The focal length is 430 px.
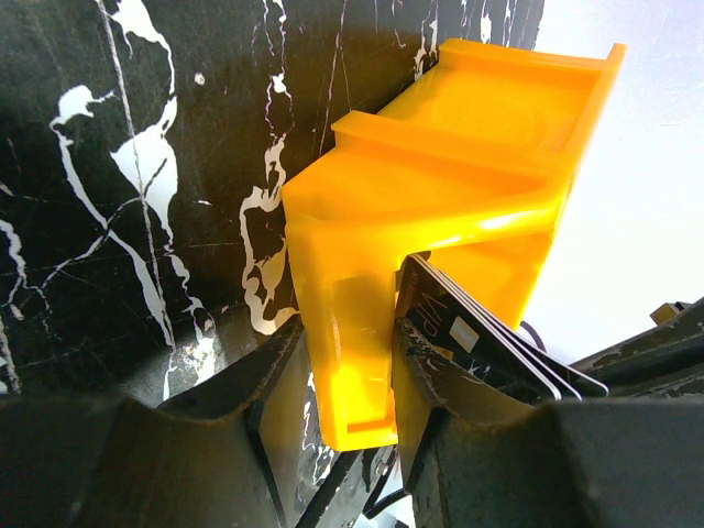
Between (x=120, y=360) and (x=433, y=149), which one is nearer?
(x=120, y=360)

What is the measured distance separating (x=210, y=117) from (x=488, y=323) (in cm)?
8.7

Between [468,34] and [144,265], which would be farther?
[468,34]

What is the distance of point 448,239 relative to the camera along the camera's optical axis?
0.11 meters

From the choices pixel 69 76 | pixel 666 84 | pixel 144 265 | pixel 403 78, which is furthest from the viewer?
pixel 666 84

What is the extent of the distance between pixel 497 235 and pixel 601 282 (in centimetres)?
58.3

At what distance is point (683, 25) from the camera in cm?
39.6

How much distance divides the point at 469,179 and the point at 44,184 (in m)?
0.10

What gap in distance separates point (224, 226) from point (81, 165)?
0.04 metres

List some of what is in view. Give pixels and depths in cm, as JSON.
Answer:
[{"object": "cards", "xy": [484, 340], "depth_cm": 11.6}]

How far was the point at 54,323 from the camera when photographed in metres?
0.09

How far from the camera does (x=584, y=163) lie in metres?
0.52

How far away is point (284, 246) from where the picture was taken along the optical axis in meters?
0.15

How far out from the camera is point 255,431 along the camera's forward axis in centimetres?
6.6

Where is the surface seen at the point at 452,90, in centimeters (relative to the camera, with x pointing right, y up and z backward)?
(4.1, 7.3, -17.6)

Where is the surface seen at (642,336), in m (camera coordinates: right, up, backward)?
(0.081, -0.019, -0.120)

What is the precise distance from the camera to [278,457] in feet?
0.29

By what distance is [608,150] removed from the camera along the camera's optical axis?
0.49 meters
